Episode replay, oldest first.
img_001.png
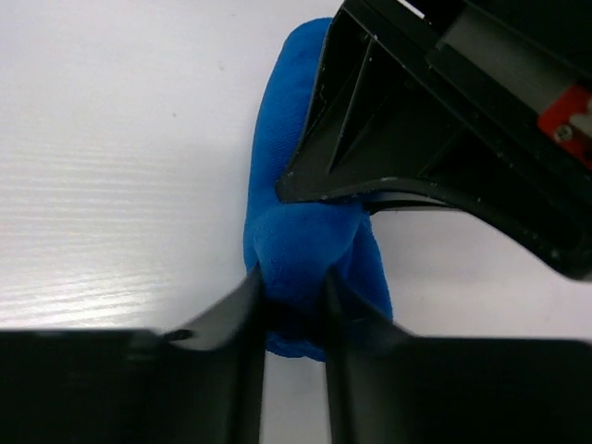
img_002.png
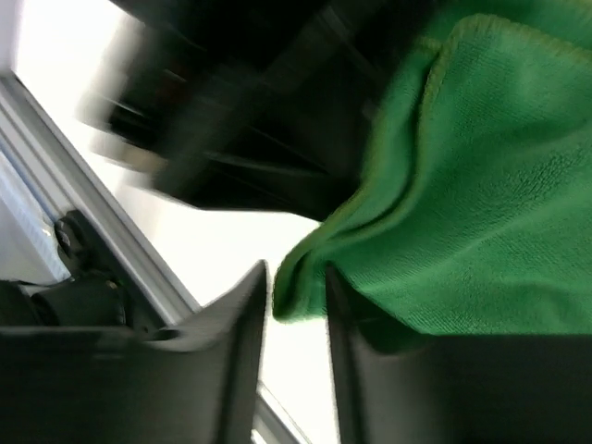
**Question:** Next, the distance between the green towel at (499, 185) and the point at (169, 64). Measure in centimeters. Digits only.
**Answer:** 14

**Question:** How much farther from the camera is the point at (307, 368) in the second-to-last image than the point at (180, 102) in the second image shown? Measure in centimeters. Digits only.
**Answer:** 9

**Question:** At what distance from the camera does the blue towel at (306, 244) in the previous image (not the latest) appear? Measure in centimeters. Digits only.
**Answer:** 12

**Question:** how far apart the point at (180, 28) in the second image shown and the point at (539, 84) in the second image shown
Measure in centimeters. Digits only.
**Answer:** 14

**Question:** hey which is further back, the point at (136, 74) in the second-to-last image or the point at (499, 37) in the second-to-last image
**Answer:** point at (136, 74) in the second-to-last image

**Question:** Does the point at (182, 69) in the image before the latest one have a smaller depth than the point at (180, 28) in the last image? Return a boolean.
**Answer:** false

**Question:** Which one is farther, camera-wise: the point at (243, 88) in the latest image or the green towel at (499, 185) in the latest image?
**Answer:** green towel at (499, 185) in the latest image

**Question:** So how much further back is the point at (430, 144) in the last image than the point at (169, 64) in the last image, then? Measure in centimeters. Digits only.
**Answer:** 8

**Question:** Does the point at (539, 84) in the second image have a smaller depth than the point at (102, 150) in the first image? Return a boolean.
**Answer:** true

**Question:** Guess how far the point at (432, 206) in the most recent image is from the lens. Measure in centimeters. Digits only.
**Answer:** 17

